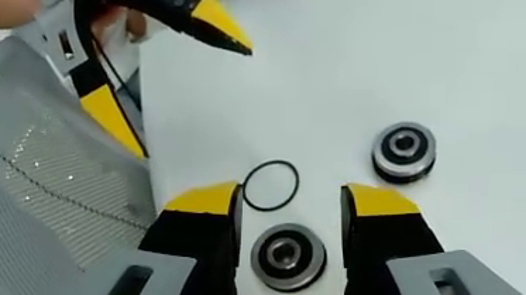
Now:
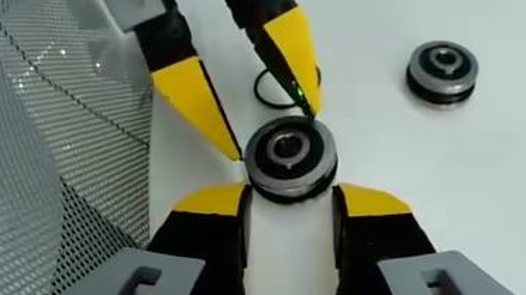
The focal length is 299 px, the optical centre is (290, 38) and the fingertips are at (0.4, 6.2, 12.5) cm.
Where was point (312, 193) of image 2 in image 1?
[308, 283]
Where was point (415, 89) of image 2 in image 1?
[382, 175]
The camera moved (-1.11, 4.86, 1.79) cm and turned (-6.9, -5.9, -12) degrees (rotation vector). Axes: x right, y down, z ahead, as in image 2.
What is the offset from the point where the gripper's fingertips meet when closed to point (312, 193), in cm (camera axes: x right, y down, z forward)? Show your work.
Same point in image 1: (308, 283)
Lens distortion: too large to triangulate
Depth by eye: about 11.6 cm
Right of the camera: about 0.9 cm
Down from the camera: about 6.6 cm
Offset = (right, down, depth) - fingertips = (0.9, 6.6, 11.6) - (0.4, 6.2, 12.5) = (0.5, 0.4, -0.9) cm
Between the fingers? yes
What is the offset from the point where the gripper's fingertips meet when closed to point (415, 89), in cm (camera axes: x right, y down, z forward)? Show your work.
Same point in image 1: (382, 175)
Lens distortion: too large to triangulate
Depth by eye: about 15.5 cm
Right of the camera: about 7.0 cm
Down from the camera: about 2.9 cm
Offset = (right, down, depth) - fingertips = (7.0, 2.9, 15.5) - (0.4, 6.2, 12.5) = (6.6, -3.3, 3.0) cm
Between the fingers? no
